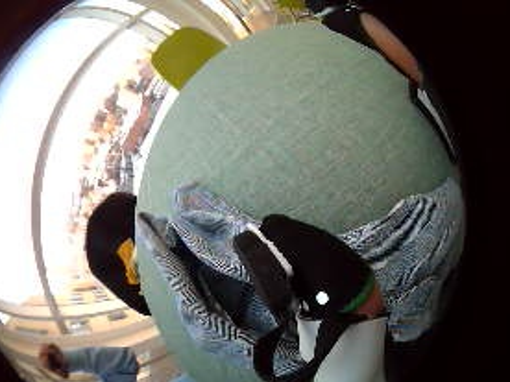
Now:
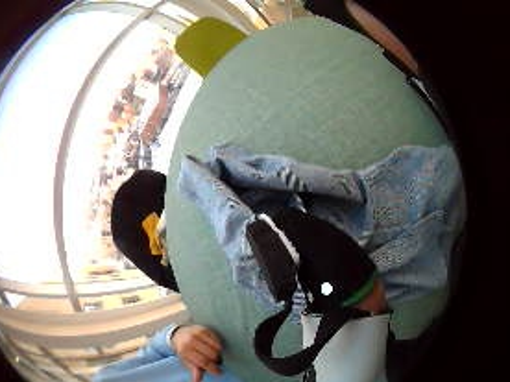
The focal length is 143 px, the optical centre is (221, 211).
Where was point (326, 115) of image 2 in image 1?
[311, 152]
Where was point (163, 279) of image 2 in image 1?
[142, 308]
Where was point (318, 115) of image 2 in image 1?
[302, 152]
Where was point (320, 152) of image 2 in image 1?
[301, 204]
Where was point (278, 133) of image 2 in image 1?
[251, 174]
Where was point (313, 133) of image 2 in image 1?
[293, 178]
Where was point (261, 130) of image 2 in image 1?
[232, 167]
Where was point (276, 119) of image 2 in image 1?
[250, 154]
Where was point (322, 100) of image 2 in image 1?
[308, 131]
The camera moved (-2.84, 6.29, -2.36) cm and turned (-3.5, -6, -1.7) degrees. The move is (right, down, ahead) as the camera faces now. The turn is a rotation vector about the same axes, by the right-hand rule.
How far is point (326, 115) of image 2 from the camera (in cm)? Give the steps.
Same point in image 1: (311, 152)
Lens distortion: too large to triangulate
Depth by eye ≈ 14.3 cm
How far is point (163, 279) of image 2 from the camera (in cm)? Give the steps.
Same point in image 1: (142, 308)
Lens distortion: too large to triangulate
Depth by eye ≈ 63.2 cm
